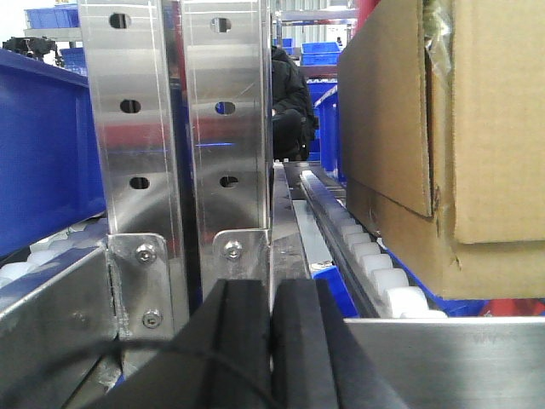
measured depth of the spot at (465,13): 0.224 metres
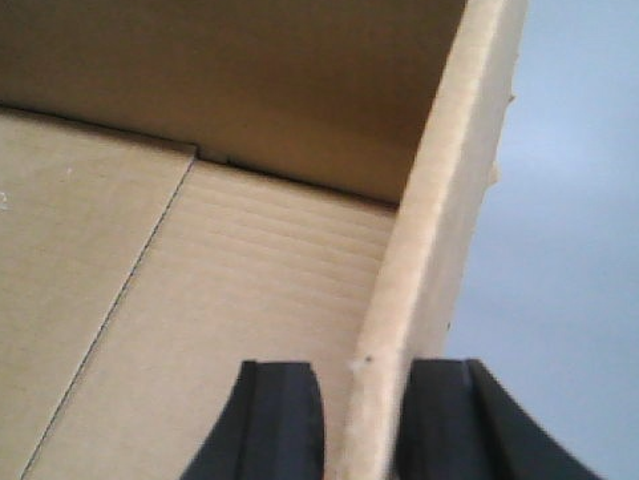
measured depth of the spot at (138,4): 0.266 metres
